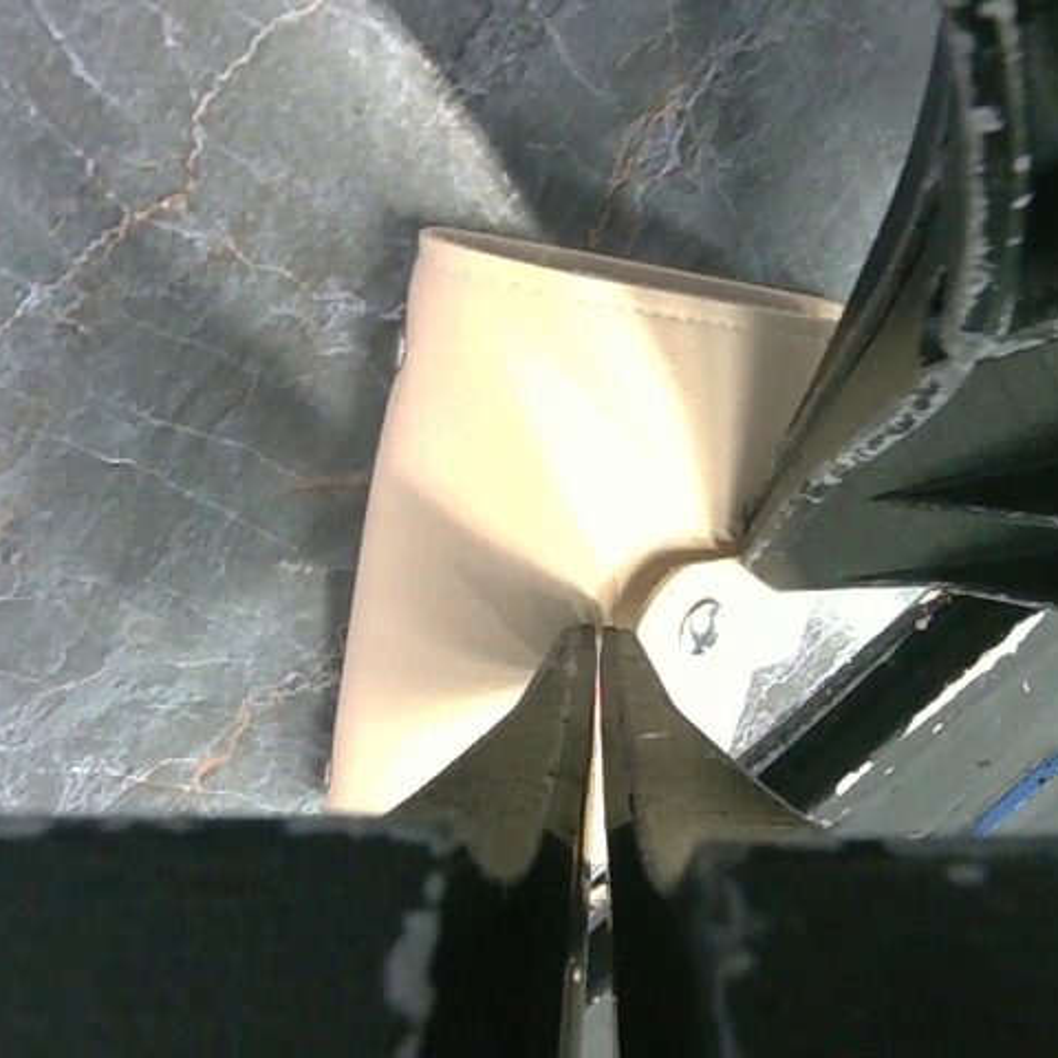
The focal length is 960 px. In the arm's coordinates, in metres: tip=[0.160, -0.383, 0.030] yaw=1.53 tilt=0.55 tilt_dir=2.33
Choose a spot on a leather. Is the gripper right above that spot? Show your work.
Leather: pixel (605, 375)
Where the gripper would land: (550, 584)
Offset right in the picture ≈ 0.002 m
Offset up in the picture ≈ 0.044 m
Picture right, in the arm's axes = (cos(yaw), sin(yaw)) = (cos(1.53), sin(1.53)) = (0.041, 0.999)
Picture up, in the arm's axes = (-sin(yaw), cos(yaw)) = (-0.999, 0.041)
Move = offset right · picture right + offset up · picture up = 0.002 · (0.041, 0.999) + 0.044 · (-0.999, 0.041) = (-0.044, 0.004) m
New position = tip + move = (0.160, -0.383) + (-0.044, 0.004) = (0.116, -0.379) m
Distance to move = √((-0.044)² + 0.004²) = 0.044 m
Lined up (within 0.02 m)? 0.044 ≥ 0.02, so no
